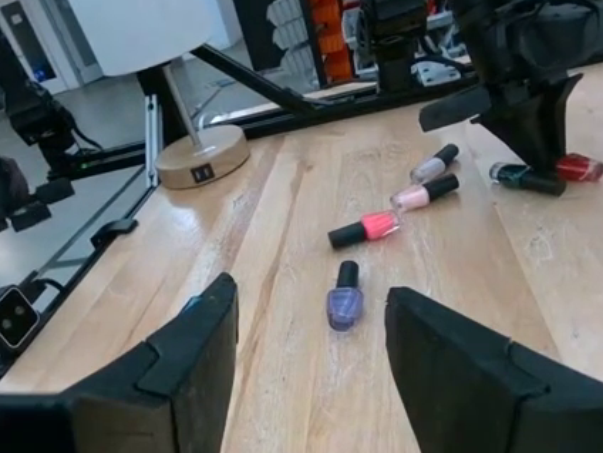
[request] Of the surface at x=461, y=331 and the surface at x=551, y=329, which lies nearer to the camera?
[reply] surface at x=461, y=331
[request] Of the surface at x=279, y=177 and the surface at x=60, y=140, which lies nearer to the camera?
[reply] surface at x=279, y=177
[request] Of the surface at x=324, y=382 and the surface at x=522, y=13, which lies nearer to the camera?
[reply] surface at x=324, y=382
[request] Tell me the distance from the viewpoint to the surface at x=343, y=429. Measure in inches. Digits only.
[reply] 10.2
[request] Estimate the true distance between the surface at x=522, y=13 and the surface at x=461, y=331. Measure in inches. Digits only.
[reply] 14.2
